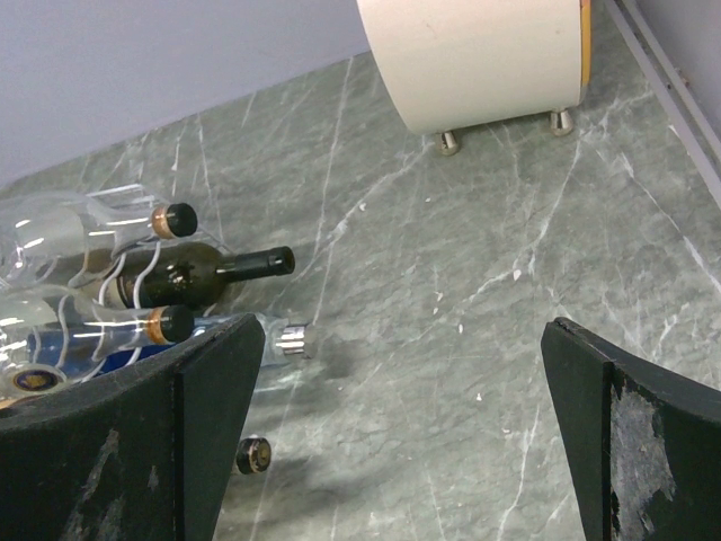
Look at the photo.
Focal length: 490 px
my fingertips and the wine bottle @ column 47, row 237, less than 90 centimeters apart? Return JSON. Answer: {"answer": true}
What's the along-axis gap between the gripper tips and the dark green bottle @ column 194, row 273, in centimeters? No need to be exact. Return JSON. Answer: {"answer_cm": 24}
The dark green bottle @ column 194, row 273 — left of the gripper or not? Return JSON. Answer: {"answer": true}
